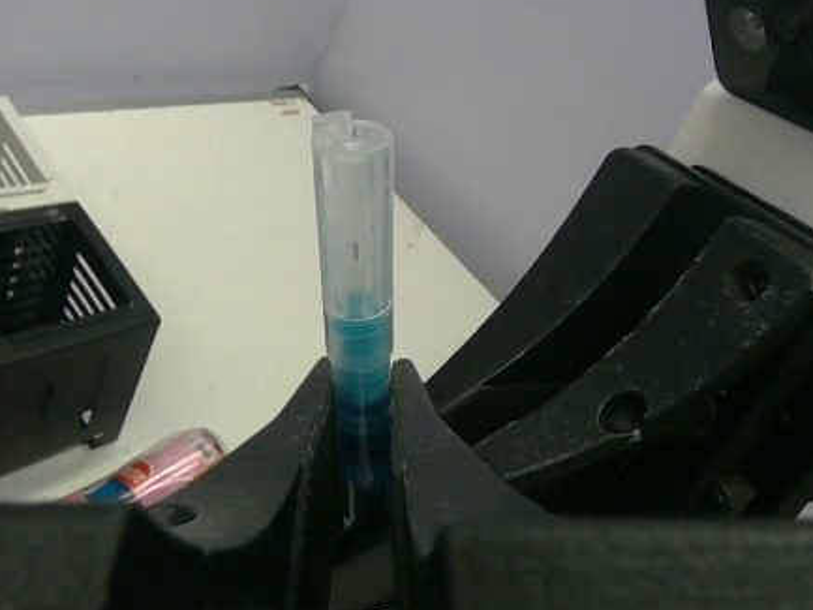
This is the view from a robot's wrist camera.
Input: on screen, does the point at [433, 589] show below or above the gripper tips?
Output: Below
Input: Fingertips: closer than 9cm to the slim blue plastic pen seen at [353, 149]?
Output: Yep
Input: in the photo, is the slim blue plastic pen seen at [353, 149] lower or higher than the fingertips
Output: Higher
